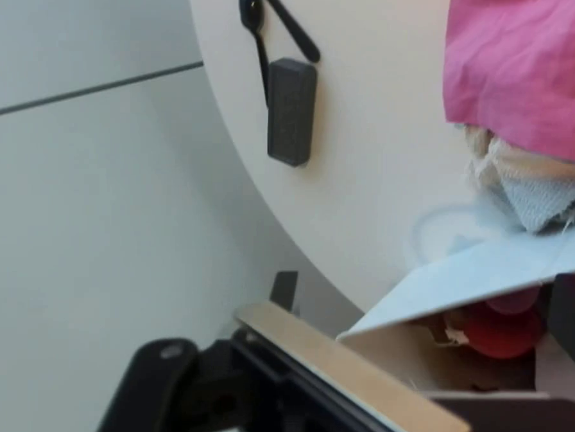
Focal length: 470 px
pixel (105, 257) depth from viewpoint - 0.766 m
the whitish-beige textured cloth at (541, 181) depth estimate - 0.369 m
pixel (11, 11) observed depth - 0.848 m
